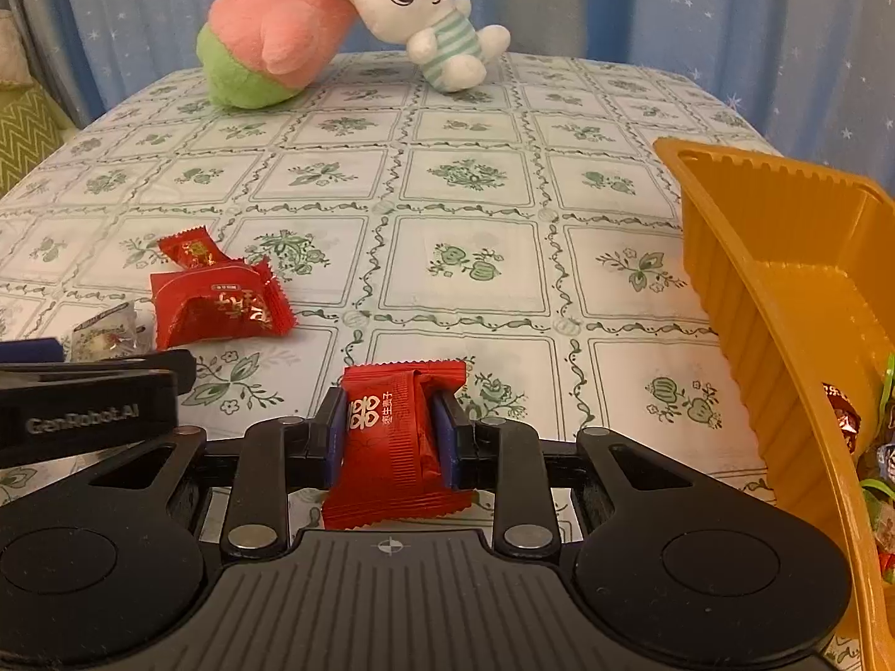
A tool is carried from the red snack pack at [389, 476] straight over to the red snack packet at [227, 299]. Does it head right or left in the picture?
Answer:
Left.
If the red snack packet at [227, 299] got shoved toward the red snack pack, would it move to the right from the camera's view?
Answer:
Yes.
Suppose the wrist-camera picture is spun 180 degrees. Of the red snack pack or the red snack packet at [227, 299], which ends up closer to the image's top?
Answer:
The red snack pack.
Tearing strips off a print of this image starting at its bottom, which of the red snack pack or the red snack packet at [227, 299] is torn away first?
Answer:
The red snack pack.
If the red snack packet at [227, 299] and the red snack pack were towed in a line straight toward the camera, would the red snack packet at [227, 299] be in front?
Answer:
No.
